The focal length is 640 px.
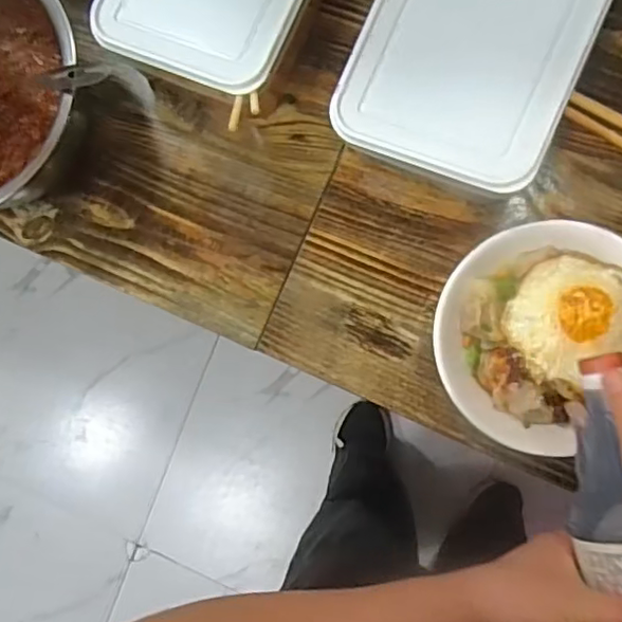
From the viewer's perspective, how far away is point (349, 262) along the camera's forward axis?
0.527m

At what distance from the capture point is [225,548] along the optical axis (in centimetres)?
119.4

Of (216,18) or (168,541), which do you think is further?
(168,541)

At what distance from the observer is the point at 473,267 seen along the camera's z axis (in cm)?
46.6

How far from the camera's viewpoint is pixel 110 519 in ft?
4.146

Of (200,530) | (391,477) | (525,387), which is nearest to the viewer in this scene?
(525,387)

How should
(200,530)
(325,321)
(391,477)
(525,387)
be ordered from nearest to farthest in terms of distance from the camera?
(525,387) < (325,321) < (391,477) < (200,530)

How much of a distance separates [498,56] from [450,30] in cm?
4.0

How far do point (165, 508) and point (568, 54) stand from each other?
103.5cm

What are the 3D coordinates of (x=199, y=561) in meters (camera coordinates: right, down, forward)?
(-0.213, 0.477, 1.195)

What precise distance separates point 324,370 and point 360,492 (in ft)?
2.012

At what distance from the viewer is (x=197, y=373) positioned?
1.249 m

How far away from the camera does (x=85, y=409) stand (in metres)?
1.226

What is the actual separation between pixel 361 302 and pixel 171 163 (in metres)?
0.206

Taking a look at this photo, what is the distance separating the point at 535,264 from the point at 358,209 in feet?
0.488

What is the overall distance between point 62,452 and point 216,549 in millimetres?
353

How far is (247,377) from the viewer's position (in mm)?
1203

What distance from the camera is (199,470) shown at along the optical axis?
1.204m

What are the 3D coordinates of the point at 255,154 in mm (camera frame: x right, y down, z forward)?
(-48, -132, 547)

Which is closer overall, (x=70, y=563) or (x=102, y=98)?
(x=102, y=98)

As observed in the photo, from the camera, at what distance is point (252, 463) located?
1.149m

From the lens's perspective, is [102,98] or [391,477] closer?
[102,98]

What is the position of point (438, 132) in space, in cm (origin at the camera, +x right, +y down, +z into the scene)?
(8.9, -12.5, 45.6)
